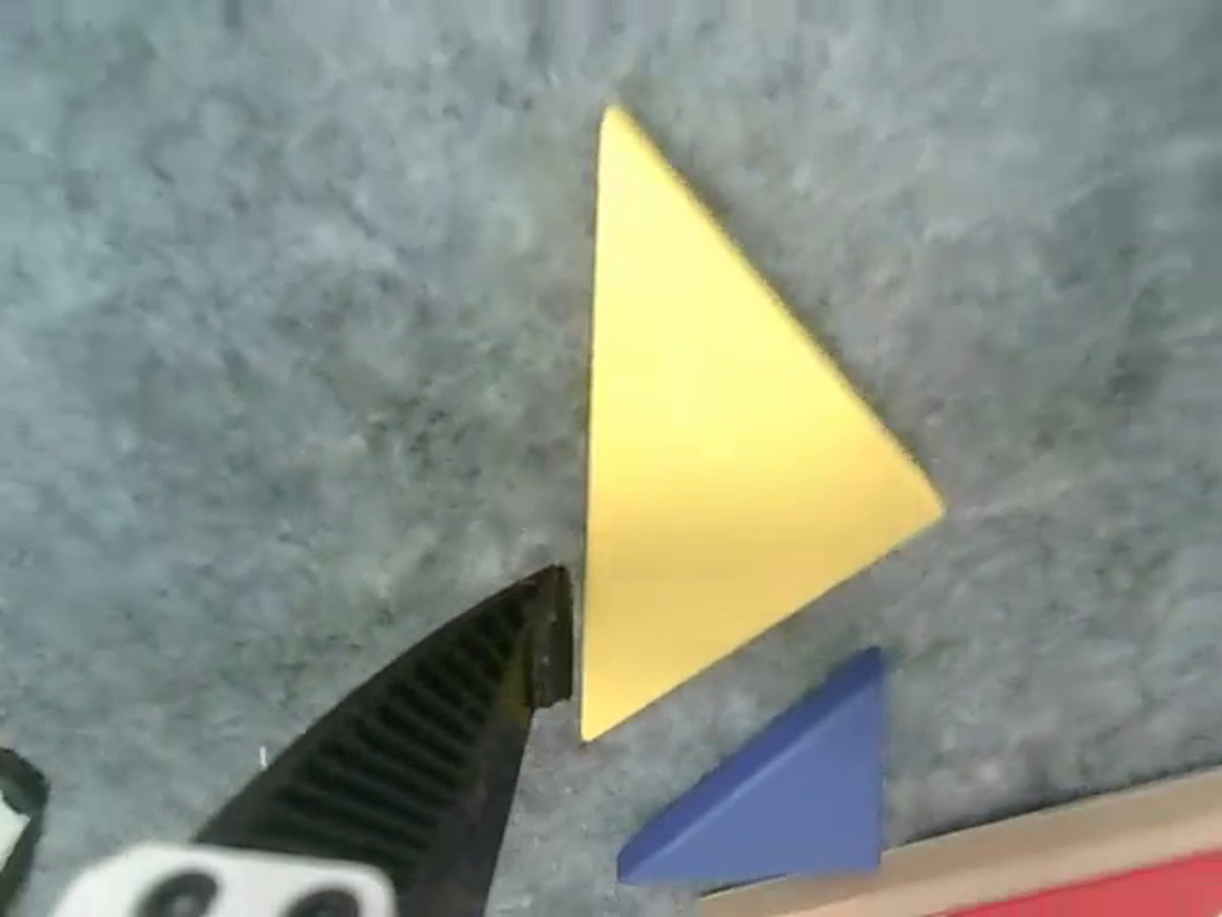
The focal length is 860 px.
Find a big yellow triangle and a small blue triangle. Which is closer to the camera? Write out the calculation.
Big yellow triangle: at (707, 440), depth ≈ 11.7 cm
Small blue triangle: at (783, 791), depth ≈ 15.2 cm
Comparison: 11.7 < 15.2
Closer to the camera: big yellow triangle
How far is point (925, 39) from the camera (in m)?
0.101
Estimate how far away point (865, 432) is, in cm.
11.8
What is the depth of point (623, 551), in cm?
12.6
